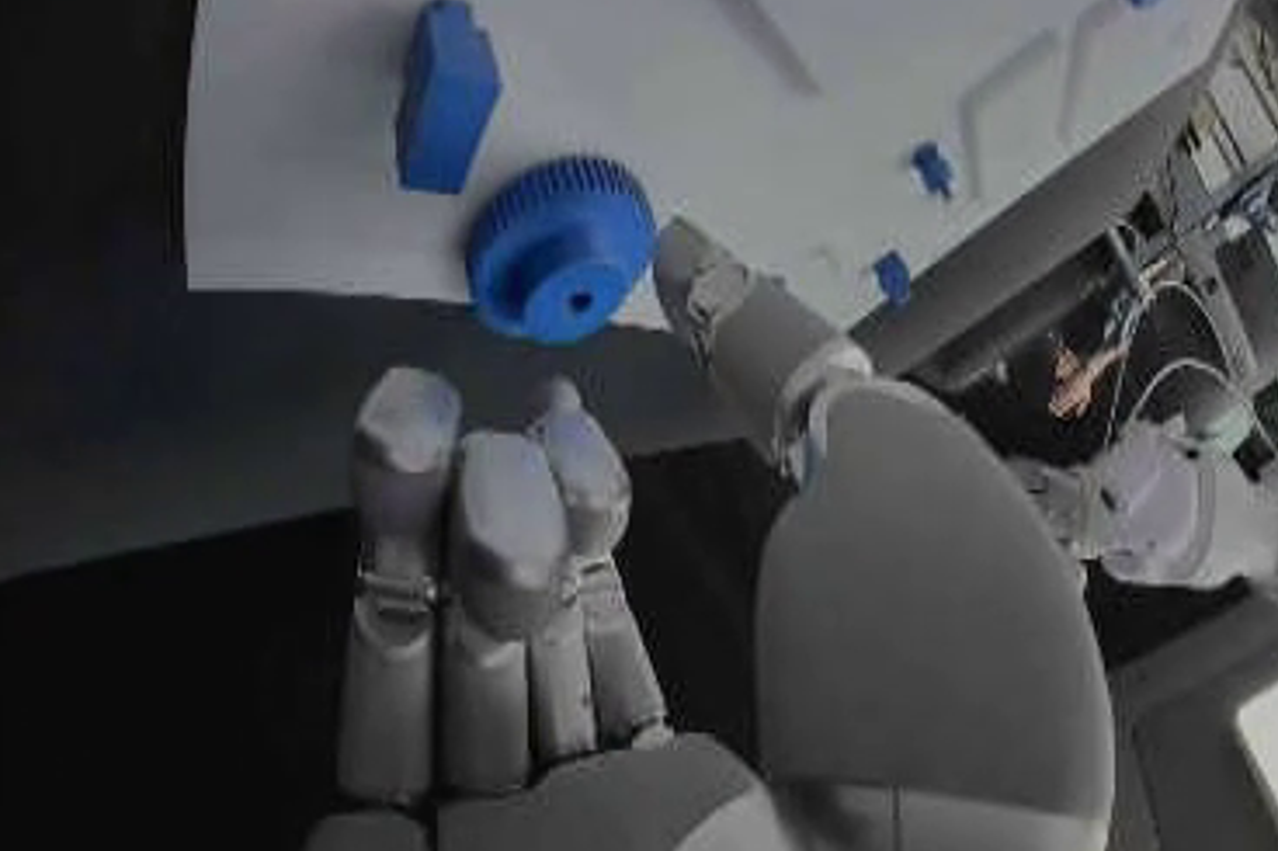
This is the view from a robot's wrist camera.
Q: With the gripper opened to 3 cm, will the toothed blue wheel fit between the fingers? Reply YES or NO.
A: NO
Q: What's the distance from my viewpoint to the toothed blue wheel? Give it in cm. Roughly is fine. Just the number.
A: 12
